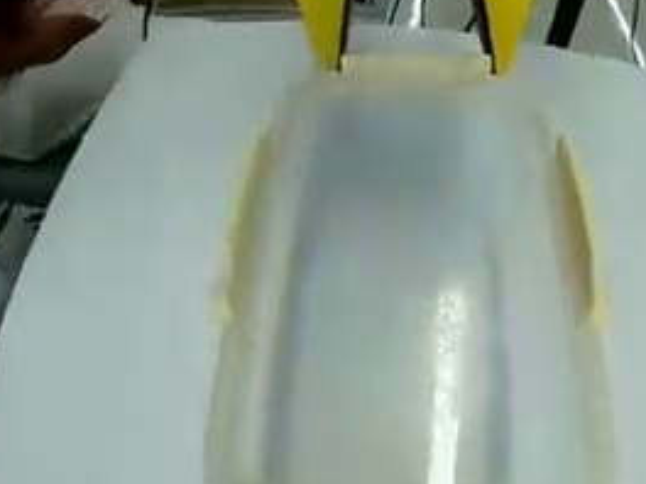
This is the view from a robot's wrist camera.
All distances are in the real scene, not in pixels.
### Please estimate how far pixel 37,458 lies from pixel 603,389.
299 millimetres

### Looking at this photo, what's the depth of pixel 167,130?
352 millimetres

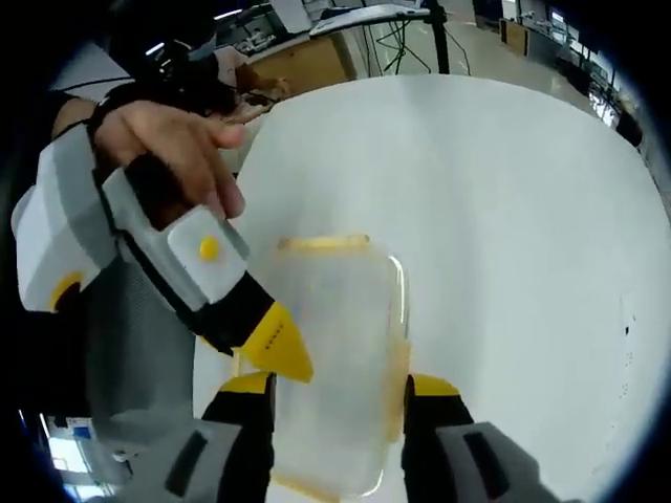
### Please estimate how far pixel 384,372 lies from pixel 307,312.
92 millimetres

### Looking at this photo, what's the depth of pixel 384,372?
172 millimetres

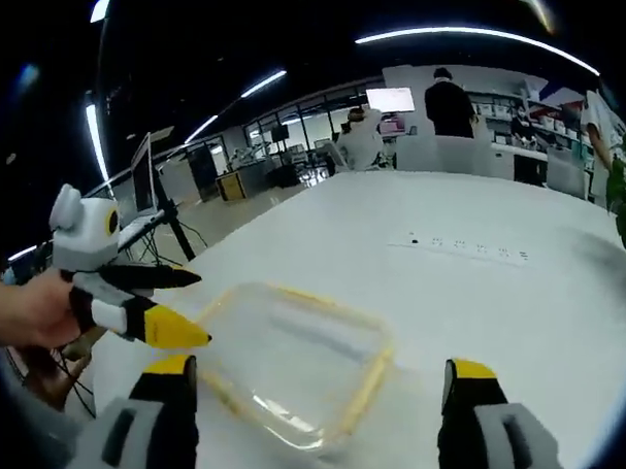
### Please estimate how far pixel 369,419 lies from pixel 397,398.
31 millimetres

### Looking at this photo, what's the depth of pixel 369,419?
127 millimetres

